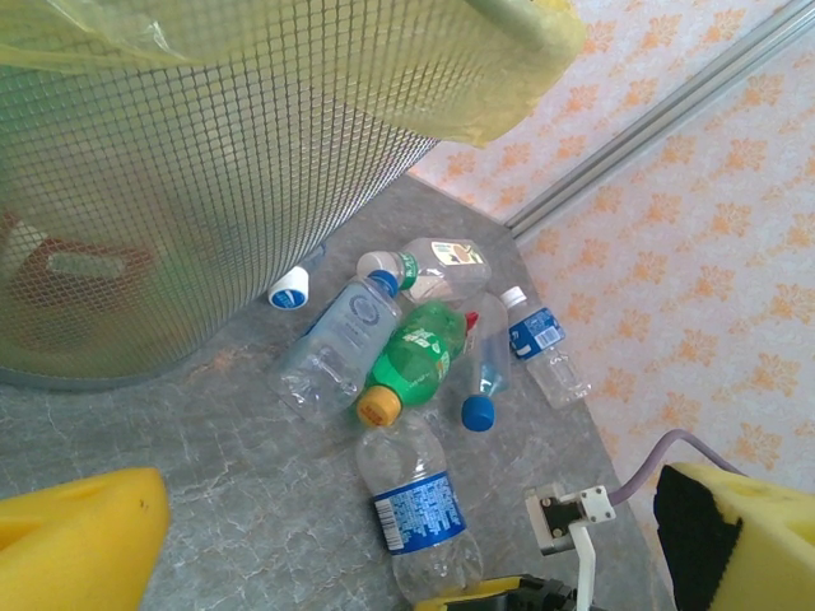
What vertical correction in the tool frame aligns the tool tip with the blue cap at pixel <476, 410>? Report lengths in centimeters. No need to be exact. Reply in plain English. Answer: The up/down offset of the blue cap at pixel <476, 410> from the tool axis, in gripper coordinates, is 22 centimeters down.
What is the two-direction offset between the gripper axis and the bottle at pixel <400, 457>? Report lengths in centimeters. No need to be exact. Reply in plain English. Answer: To line the gripper up with the bottle at pixel <400, 457> in its own frame, it should move 1 centimeter to the left and 20 centimeters down.
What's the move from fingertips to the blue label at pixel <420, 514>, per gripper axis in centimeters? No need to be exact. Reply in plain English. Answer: That's 1 centimeter to the right, 21 centimeters down and 18 centimeters forward.
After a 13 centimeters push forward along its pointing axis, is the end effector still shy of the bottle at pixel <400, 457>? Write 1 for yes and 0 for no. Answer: 1
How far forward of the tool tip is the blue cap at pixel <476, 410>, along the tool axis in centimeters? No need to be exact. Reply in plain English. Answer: The blue cap at pixel <476, 410>: 31 centimeters.
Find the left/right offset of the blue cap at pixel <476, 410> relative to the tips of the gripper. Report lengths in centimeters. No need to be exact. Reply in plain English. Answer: It comes to 6 centimeters to the right.
